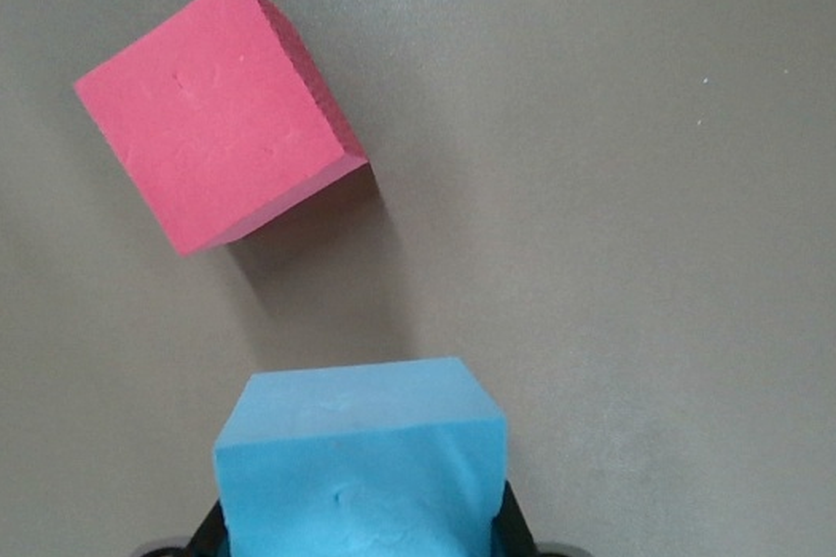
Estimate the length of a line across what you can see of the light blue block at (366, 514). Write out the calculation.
Real span ~ 5.7 cm
Edges: (225, 514), (494, 514)
Span in pixels = 494 - 225 = 269 px
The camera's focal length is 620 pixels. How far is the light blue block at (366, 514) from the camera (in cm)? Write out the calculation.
Depth = focal length * real span / span in pixels = 620 * 5.7 / 269 = 13.1 cm
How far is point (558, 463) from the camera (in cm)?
26.0
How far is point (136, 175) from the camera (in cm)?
18.7
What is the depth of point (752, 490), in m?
0.258
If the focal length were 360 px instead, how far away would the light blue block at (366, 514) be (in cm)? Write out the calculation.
Depth = focal length * real span / span in pixels = 360 * 5.7 / 269 = 7.6 cm
